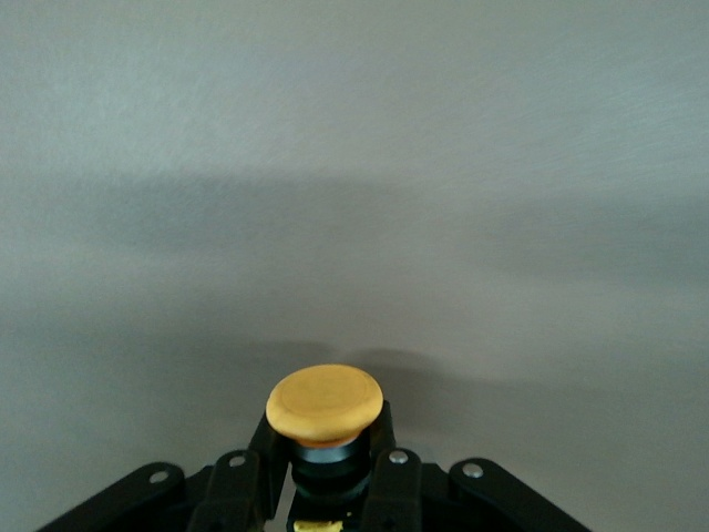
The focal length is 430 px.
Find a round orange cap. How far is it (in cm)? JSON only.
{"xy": [324, 402], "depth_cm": 13.8}
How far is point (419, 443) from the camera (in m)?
0.186
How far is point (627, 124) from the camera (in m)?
0.148
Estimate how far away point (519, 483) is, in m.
0.103
